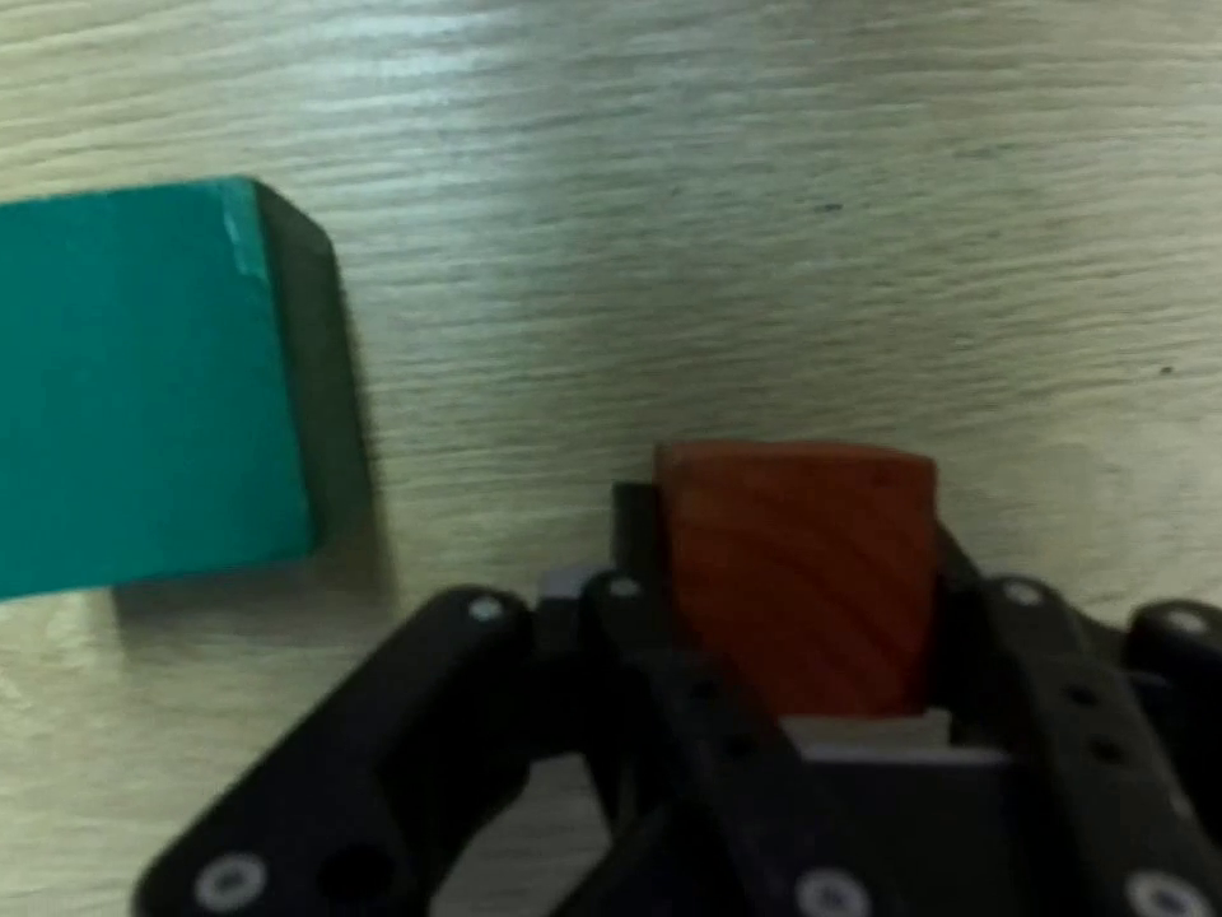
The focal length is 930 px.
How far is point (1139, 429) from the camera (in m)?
0.182
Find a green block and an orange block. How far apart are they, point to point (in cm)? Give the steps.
Green block: pixel (85, 394), depth ~ 11.8 cm
Orange block: pixel (798, 573), depth ~ 13.6 cm
Gap across the image ~ 9.8 cm
Depth gap = 13.6 - 11.8 = 1.8 cm
Total distance = sqrt(gap across the image**2 + depth gap**2) = sqrt(9.8**2 + 1.8**2) = 10.0 cm
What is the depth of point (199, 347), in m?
0.119
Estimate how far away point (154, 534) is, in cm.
12.0
